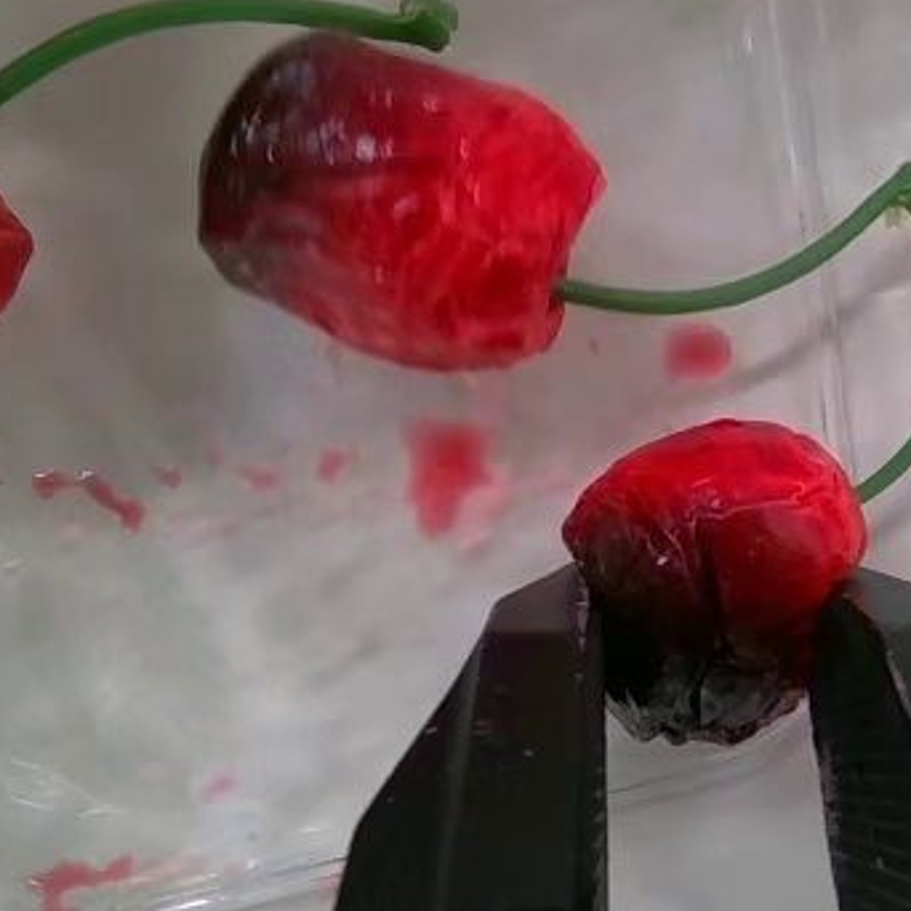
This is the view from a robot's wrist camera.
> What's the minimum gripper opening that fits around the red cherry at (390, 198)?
Roughly 3.2 cm.
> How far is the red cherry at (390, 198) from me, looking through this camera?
I'd say 8.7 cm.
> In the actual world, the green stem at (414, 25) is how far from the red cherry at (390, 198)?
roughly 2.4 cm
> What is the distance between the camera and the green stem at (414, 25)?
The camera is 9.9 cm from the green stem at (414, 25).
